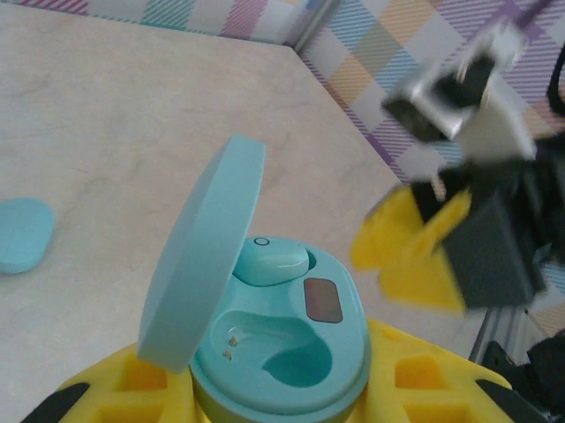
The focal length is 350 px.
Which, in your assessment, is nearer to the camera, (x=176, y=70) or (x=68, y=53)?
(x=68, y=53)

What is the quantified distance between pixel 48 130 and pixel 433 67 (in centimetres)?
35.5

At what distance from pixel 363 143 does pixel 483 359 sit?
45.6cm

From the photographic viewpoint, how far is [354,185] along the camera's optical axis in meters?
0.625

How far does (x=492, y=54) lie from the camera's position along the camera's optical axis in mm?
169

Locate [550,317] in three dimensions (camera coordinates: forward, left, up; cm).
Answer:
(70.8, -56.3, -21.7)

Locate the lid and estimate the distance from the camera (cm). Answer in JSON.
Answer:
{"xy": [203, 255], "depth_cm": 5.4}

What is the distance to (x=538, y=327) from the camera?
71.5 cm

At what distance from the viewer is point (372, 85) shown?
2.656ft

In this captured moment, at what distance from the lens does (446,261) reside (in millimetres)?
157

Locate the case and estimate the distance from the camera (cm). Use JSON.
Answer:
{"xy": [353, 348], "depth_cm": 6.9}

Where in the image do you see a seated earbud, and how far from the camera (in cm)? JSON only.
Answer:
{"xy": [271, 263], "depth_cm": 8.6}

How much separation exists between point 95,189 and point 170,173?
88 mm

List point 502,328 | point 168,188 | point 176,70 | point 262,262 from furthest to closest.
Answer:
point 502,328 → point 176,70 → point 168,188 → point 262,262

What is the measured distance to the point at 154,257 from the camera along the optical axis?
33.3cm

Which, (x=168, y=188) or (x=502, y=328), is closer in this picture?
(x=168, y=188)

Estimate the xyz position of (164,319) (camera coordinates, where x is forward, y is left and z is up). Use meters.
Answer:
(0.056, 0.018, -0.017)

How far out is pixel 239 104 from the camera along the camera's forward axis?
22.30 inches

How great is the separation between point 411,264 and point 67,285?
0.262 meters

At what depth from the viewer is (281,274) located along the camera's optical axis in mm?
86
